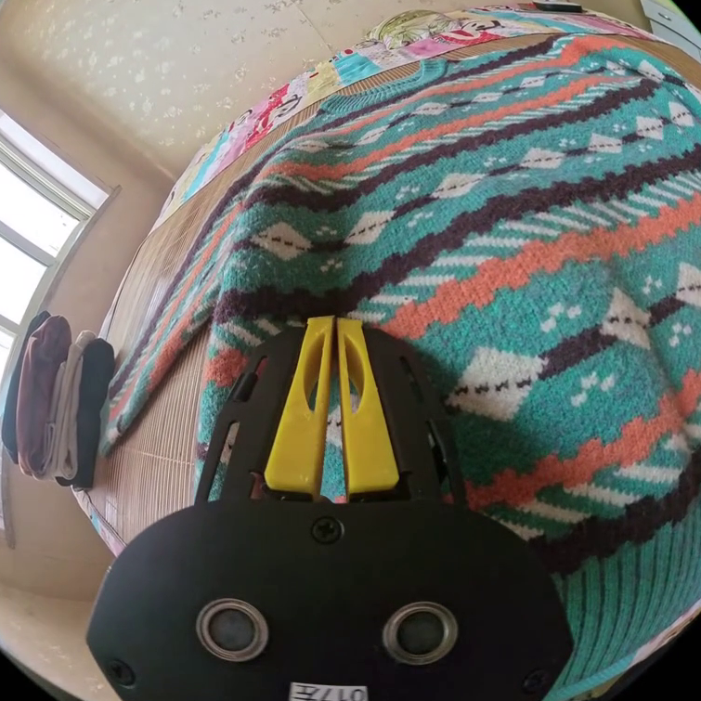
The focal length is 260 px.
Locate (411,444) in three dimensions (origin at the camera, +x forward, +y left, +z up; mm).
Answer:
(75, -18, -28)

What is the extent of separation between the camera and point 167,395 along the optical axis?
289mm

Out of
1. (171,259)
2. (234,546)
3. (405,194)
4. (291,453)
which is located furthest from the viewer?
(171,259)

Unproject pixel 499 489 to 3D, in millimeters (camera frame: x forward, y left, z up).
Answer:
(103, -69, -66)

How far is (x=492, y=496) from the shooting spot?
0.341 ft

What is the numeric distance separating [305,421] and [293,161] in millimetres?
284

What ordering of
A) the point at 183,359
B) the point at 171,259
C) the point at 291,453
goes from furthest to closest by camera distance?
1. the point at 171,259
2. the point at 183,359
3. the point at 291,453

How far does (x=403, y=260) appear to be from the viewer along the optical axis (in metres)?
0.174

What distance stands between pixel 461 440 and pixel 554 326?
0.232 feet

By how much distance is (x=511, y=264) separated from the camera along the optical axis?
0.125m

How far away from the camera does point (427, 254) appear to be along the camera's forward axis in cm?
16.4

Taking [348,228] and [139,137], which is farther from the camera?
[139,137]

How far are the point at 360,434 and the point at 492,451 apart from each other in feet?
0.249

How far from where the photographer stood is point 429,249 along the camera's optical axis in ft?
0.537

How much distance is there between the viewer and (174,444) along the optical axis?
24.8cm

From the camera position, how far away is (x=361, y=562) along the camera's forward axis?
0.045 metres

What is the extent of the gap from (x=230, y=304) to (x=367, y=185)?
16.9 cm

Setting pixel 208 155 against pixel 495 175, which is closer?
pixel 495 175

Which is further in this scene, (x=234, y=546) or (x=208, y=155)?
(x=208, y=155)

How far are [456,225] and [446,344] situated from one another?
8.4 cm

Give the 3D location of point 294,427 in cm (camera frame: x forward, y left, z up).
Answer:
(7.7, 1.7, -2.3)

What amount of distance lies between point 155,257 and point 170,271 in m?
0.248

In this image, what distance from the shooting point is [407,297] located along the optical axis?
0.164 metres
